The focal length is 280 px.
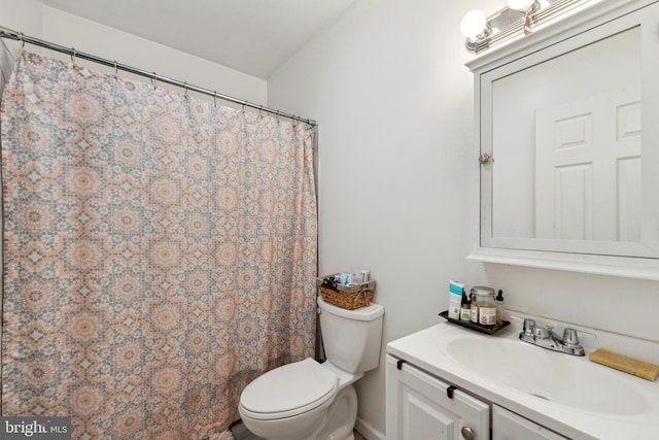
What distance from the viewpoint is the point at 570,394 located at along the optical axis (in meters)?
0.75

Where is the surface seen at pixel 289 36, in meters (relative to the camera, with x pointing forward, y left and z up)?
(1.93, 0.28, 1.28)

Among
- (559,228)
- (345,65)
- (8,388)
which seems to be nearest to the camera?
(559,228)

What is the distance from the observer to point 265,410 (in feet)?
3.71

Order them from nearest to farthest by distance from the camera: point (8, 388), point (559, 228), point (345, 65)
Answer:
point (559, 228) → point (8, 388) → point (345, 65)

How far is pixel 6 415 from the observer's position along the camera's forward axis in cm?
106

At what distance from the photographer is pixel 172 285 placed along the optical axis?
1424 mm

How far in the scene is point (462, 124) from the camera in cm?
113

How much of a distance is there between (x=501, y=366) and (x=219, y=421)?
1.53 m

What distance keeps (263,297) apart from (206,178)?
0.79 m

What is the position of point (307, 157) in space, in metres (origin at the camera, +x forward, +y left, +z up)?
(1.89, 0.15, 0.43)

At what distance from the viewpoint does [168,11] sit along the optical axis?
5.57 ft

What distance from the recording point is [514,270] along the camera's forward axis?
98 cm

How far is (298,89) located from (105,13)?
126cm

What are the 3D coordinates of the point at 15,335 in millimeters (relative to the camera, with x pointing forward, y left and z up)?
(1073, 1223, -450)

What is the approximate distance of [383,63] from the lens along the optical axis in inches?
57.2

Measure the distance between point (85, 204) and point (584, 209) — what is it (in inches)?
74.0

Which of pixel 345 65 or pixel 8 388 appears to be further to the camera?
pixel 345 65

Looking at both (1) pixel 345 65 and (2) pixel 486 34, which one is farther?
(1) pixel 345 65

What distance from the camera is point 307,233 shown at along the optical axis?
185 centimetres

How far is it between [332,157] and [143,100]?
105 cm

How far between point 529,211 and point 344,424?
140cm

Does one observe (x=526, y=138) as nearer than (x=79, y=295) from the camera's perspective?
Yes
